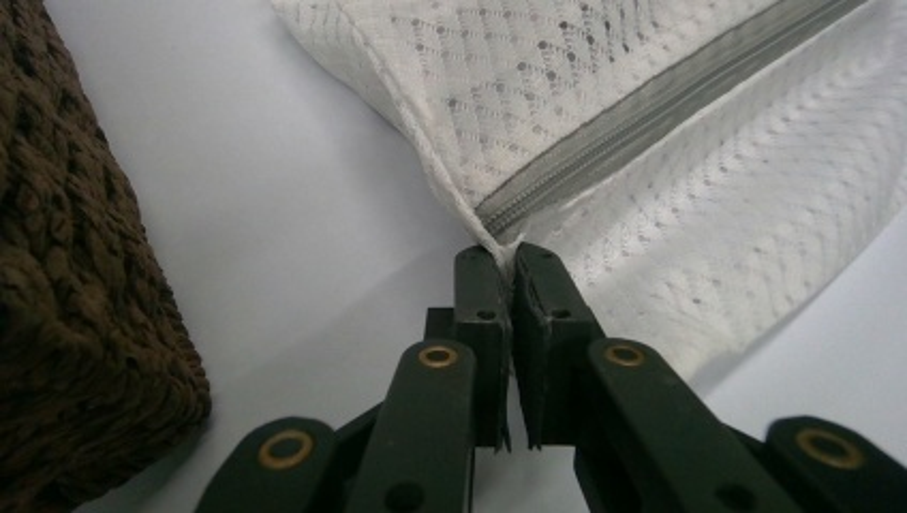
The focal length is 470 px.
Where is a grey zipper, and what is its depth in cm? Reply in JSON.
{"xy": [653, 118], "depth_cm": 12.1}
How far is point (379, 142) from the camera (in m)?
0.137
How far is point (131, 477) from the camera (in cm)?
8.8
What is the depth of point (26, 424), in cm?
6.2
